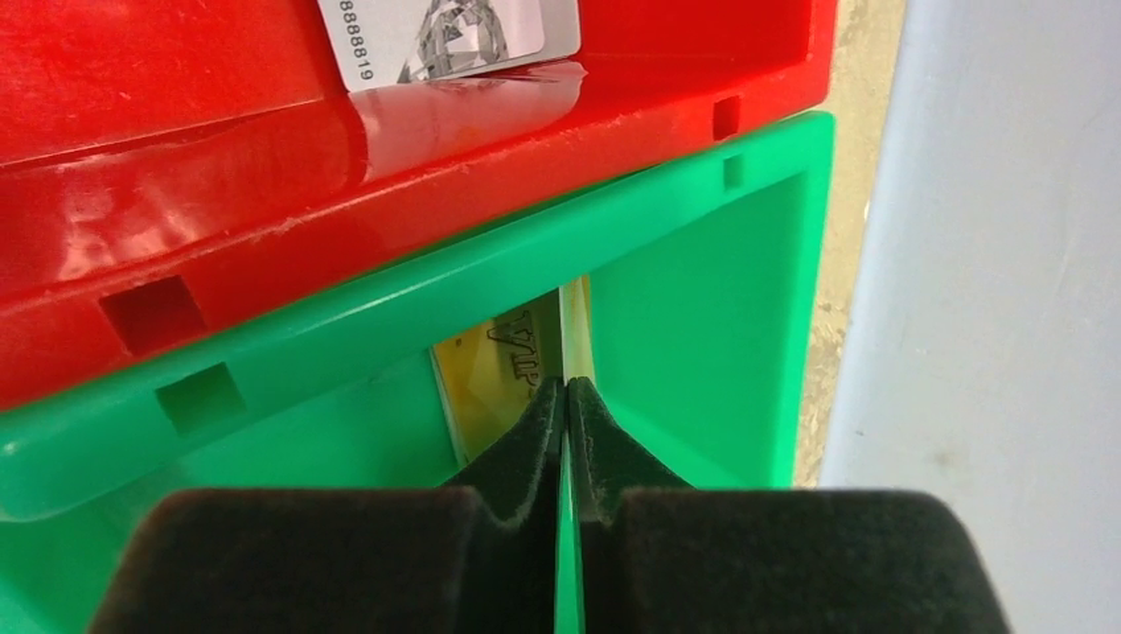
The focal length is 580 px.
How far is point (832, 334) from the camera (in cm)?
34.4
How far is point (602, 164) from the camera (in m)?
0.087
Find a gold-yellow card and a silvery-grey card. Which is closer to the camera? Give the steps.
Gold-yellow card: pixel (495, 370), depth ≈ 17.5 cm
Silvery-grey card: pixel (450, 33), depth ≈ 13.2 cm
Compare the depths: 13.2 < 17.5
Closer to the camera: silvery-grey card
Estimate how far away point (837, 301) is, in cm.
33.3
